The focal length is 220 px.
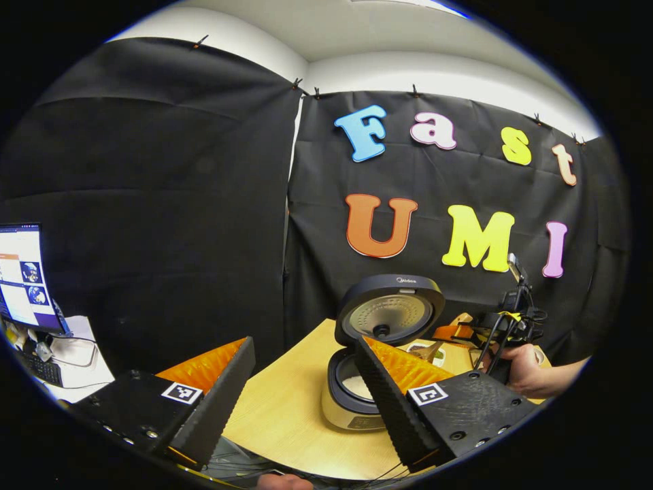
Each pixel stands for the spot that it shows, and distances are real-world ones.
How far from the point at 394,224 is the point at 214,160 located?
0.772 metres

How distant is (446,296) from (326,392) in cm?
69.4

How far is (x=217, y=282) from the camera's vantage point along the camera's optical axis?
2.384 feet

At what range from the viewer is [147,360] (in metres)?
0.457

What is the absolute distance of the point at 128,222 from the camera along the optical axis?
421 millimetres

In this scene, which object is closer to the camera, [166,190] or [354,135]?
[166,190]

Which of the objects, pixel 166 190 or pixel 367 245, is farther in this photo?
pixel 367 245

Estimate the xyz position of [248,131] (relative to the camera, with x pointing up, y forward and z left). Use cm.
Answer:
(52.7, 73.0, 30.9)

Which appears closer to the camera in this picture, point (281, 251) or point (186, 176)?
point (186, 176)

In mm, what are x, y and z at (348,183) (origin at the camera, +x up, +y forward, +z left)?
(324, 968, -105)

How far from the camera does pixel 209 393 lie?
0.204 feet

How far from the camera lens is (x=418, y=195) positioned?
0.868m

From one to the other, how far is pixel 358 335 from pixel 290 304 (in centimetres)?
65.6

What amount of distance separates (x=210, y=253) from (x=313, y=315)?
0.594 meters

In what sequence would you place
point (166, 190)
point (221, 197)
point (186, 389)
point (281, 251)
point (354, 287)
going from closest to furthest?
point (186, 389) < point (354, 287) < point (166, 190) < point (221, 197) < point (281, 251)

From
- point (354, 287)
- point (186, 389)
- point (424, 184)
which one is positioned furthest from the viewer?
point (424, 184)

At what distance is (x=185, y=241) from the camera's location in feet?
1.978

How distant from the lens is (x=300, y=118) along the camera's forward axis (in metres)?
0.980

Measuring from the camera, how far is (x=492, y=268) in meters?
0.736

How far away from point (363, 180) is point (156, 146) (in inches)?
33.47

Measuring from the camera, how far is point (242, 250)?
815 mm

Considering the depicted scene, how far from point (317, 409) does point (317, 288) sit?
2.215 ft

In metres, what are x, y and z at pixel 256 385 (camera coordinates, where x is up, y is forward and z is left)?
(-0.398, 0.413, 0.169)
